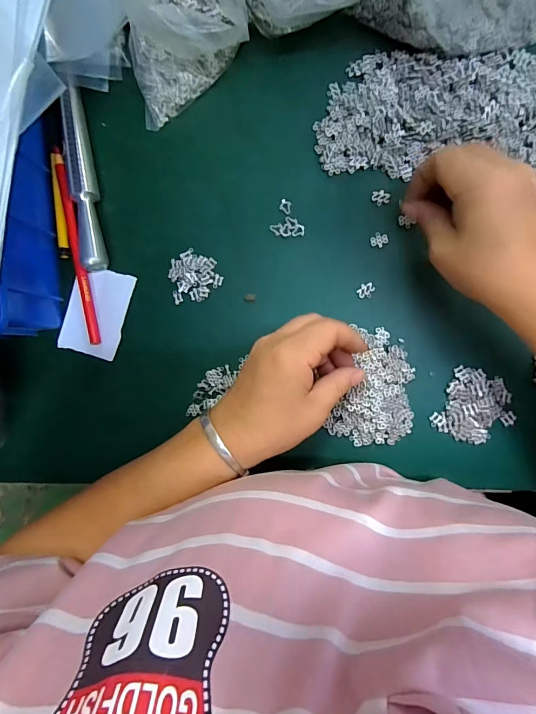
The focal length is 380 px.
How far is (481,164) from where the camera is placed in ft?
0.709

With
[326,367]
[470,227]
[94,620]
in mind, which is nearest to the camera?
[94,620]

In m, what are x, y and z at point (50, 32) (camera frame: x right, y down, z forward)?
(-0.170, -0.254, 0.296)

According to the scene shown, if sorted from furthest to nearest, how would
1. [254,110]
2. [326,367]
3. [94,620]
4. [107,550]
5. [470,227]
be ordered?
1. [254,110]
2. [326,367]
3. [470,227]
4. [107,550]
5. [94,620]

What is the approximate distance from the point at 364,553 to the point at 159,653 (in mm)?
107

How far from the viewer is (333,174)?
31.4cm

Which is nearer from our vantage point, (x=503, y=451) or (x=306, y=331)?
(x=306, y=331)

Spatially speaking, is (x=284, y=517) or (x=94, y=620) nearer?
(x=94, y=620)

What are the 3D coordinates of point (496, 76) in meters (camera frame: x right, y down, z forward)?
(0.181, -0.222, 0.300)

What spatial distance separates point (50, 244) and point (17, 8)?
153mm

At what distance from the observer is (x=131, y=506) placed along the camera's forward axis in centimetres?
24.2

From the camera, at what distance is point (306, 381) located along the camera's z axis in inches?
9.41

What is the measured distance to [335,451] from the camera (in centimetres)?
31.7

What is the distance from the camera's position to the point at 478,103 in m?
0.299

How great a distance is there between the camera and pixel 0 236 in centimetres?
24.1

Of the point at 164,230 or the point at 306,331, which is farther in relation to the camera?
the point at 164,230

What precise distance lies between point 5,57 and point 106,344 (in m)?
0.201

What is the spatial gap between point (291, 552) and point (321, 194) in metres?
0.269

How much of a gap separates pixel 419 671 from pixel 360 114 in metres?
0.355

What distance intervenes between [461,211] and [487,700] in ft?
0.761

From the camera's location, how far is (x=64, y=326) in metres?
0.334

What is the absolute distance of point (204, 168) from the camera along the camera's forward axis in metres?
0.323

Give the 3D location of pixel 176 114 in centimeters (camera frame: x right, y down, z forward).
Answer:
(-7.8, -20.8, 32.5)
